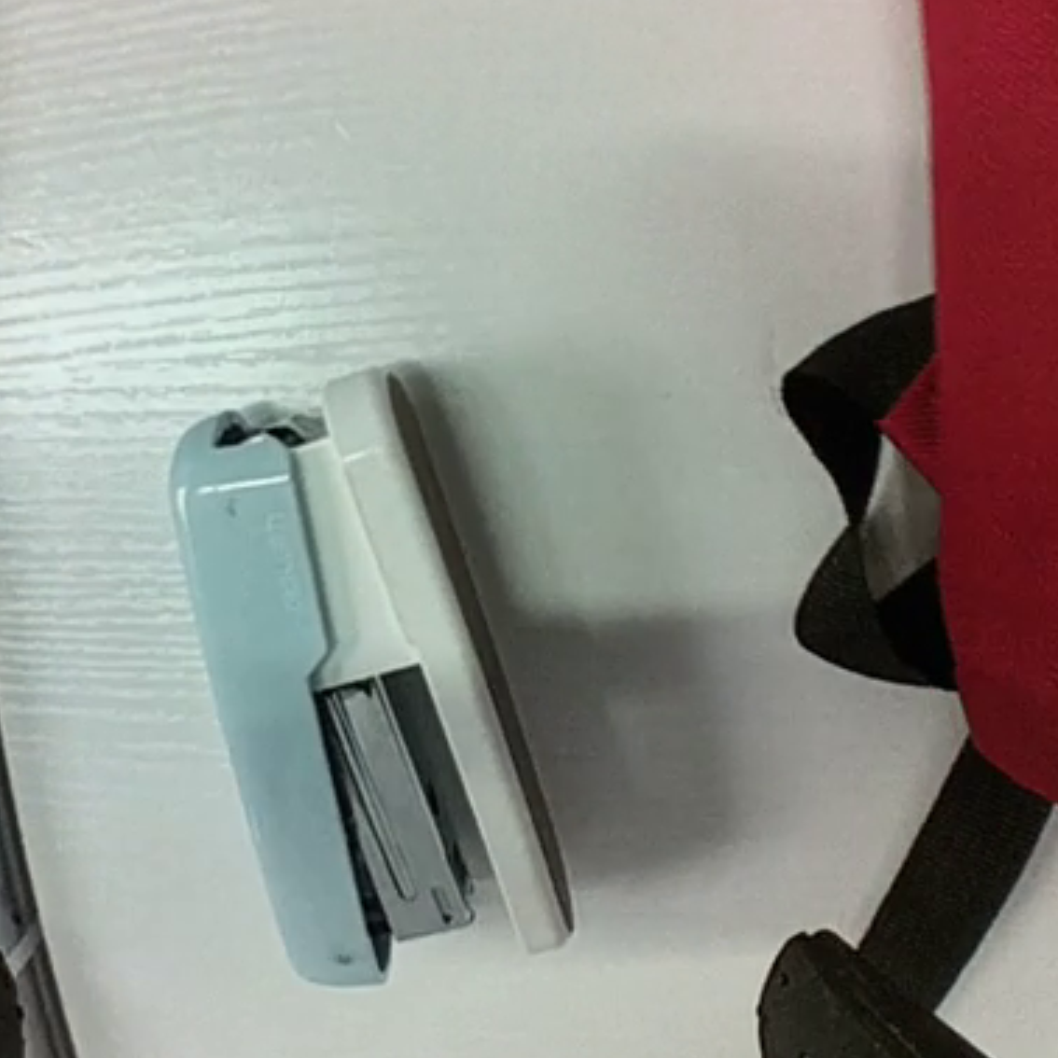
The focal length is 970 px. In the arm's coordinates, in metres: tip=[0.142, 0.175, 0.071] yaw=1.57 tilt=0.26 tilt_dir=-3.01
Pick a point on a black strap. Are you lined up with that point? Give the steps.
Black strap: at (983, 829)
Where the gripper would land: (426, 766)
Error right in the image ≈ 0.110 m
Error up in the image ≈ -0.025 m
Image right, in the arm's axes = (cos(yaw), sin(yaw)) = (cos(1.57), sin(1.57)) = (0.001, 1.000)
Image up, in the arm's axes = (-sin(yaw), cos(yaw)) = (-1.000, 0.001)
Move = error right × image right + error up × image up = 0.110 × (0.001, 1.000) + (-0.025) × (-1.000, 0.001) = (0.025, 0.110) m
Goal = tip + move = (0.142, 0.175) + (0.025, 0.110) = (0.167, 0.285) m
Distance to move = √(0.025² + 0.110²) = 0.113 m
Lined up (within 0.02 m)? 0.113 ≥ 0.02, so no
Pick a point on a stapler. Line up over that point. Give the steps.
Stapler: at (354, 670)
Where the gripper would land: (426, 766)
Error right in the image ≈ -0.011 m
Error up in the image ≈ 0.017 m
Image right, in the arm's axes = (cos(yaw), sin(yaw)) = (cos(1.57), sin(1.57)) = (0.001, 1.000)
Image up, in the arm's axes = (-sin(yaw), cos(yaw)) = (-1.000, 0.001)
Move = error right × image right + error up × image up = -0.011 × (0.001, 1.000) + 0.017 × (-1.000, 0.001) = (-0.017, -0.011) m
Goal = tip + move = (0.142, 0.175) + (-0.017, -0.011) = (0.125, 0.164) m
Distance to move = √((-0.017)² + (-0.011)²) = 0.02025 m
Already lined up (within 0.02 m)? 0.02025 ≥ 0.02, so no
